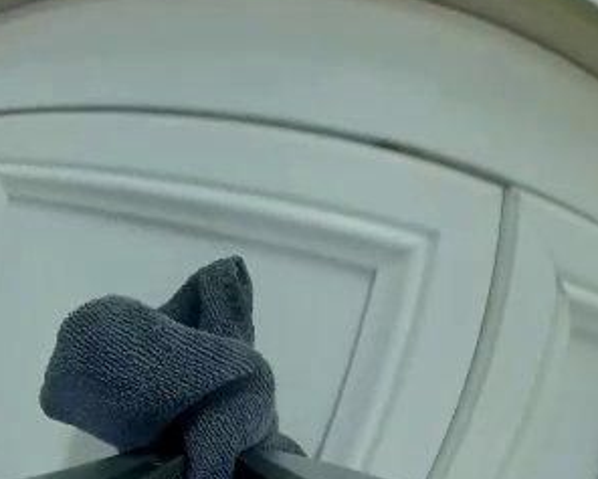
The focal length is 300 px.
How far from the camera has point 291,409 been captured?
117 mm

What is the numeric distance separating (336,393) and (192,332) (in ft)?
0.224

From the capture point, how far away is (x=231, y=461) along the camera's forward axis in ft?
0.264

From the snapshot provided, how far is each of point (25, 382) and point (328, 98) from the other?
210 mm

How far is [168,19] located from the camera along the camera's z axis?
13.9 cm

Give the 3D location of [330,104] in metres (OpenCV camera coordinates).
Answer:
(0.015, -0.058, 0.133)

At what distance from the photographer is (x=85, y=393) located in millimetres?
68

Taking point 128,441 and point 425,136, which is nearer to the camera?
point 128,441

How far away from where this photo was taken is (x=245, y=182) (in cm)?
12.6

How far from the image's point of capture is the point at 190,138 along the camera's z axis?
0.129 metres

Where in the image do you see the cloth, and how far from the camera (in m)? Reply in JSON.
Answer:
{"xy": [162, 380], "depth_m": 0.076}

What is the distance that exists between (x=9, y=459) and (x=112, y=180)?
0.183 m

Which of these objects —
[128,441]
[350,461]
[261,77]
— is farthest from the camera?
[261,77]

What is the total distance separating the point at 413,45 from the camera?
0.140m

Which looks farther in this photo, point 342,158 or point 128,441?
point 342,158

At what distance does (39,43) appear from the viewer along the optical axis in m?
0.137

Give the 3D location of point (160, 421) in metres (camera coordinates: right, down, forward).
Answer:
(-0.040, 0.055, 0.075)
